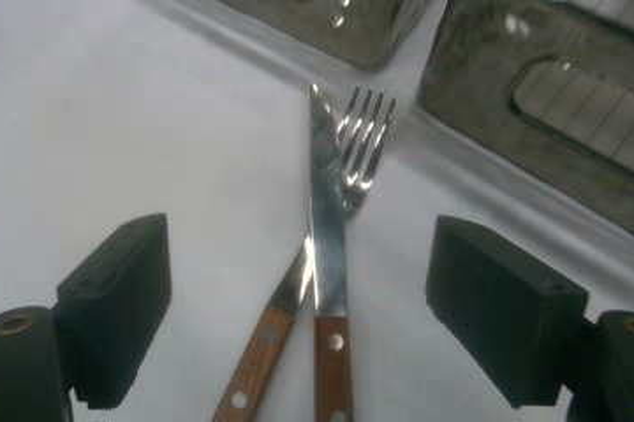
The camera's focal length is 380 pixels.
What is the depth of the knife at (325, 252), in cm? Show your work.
Real span ≈ 1.3 cm
Opposite edges: (312, 253), (344, 252)
Span in the image = √((344 - 312)² + (253 - 252)²) = 32 px
Depth = focal length · real span / span in the image = 380 · 1.3 / 32 = 15.4 cm
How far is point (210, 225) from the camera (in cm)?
18.3
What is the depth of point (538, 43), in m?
0.110
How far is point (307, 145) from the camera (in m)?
0.186
